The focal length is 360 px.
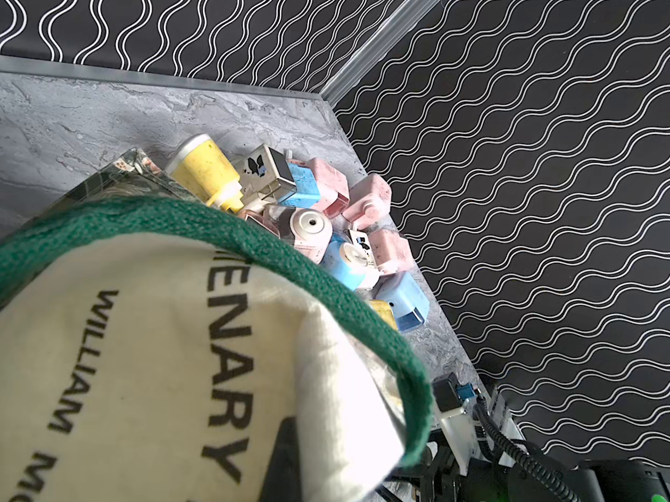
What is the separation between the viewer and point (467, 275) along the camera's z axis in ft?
2.657

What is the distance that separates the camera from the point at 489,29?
0.687 m

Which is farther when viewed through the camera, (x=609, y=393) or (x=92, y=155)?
(x=609, y=393)

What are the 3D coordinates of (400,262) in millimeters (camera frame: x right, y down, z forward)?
(118, 19, 661)

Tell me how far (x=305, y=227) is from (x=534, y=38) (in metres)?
0.551

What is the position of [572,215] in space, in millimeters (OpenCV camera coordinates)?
(432, -61, 679)

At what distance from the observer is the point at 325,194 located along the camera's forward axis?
57.1 cm

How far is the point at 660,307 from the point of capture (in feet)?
2.107

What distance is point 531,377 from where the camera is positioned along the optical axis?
782mm

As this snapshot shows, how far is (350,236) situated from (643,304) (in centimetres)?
52.4

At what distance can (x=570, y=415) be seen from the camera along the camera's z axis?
0.756 metres

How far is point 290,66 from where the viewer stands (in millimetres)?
683

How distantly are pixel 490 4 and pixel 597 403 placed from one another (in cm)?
74.2

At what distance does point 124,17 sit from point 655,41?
76.6 cm

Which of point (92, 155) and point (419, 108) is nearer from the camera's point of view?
point (92, 155)

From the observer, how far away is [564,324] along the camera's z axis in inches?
28.56

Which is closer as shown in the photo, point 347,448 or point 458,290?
point 347,448

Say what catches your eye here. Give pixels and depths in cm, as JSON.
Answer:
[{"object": "cream cloth", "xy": [335, 407], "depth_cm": 7.9}]
